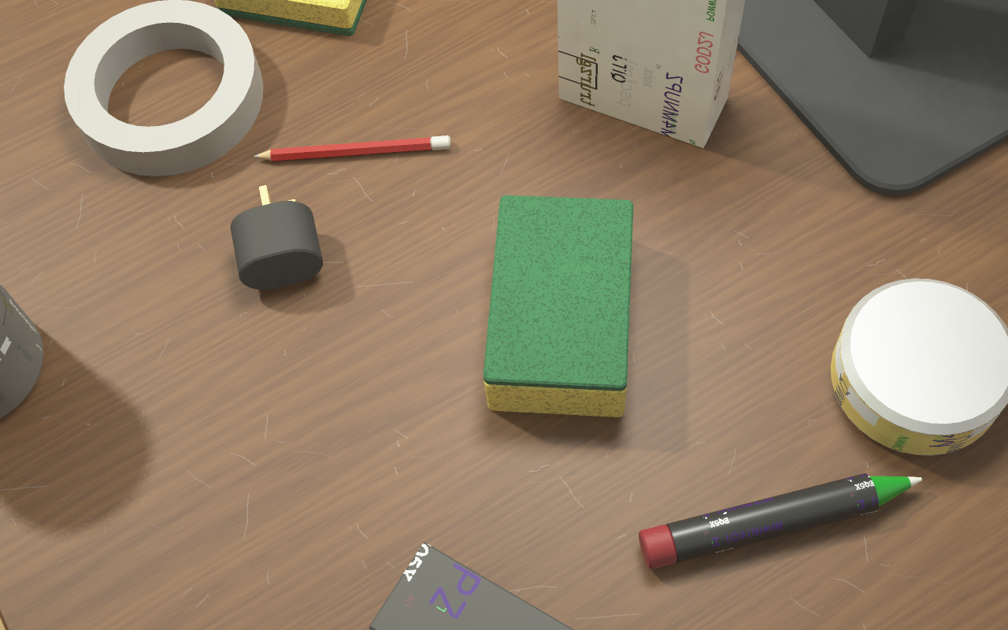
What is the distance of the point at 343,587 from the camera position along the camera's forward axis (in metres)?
0.604

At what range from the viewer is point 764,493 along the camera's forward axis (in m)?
0.616

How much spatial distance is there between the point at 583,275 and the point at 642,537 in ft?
0.441

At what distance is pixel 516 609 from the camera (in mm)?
556

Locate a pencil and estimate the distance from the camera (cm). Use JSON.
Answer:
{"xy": [357, 149], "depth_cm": 71.6}

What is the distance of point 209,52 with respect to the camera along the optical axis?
29.90 inches

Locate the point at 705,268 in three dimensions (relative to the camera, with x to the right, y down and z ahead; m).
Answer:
(0.109, -0.025, 0.677)

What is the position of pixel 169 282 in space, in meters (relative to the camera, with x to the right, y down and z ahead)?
(-0.184, -0.018, 0.689)

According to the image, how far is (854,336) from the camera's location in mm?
614

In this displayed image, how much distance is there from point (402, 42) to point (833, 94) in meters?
0.257

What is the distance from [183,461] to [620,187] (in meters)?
0.279

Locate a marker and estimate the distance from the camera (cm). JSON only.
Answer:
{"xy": [768, 518], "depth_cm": 59.1}

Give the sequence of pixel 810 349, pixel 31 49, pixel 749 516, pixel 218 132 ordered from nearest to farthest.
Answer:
pixel 749 516 < pixel 810 349 < pixel 218 132 < pixel 31 49

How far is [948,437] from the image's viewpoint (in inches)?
23.46

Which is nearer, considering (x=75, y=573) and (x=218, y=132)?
(x=75, y=573)

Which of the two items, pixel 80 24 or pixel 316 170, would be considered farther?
pixel 80 24

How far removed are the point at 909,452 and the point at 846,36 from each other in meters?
0.258

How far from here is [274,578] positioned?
608 millimetres

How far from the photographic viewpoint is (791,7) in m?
0.744
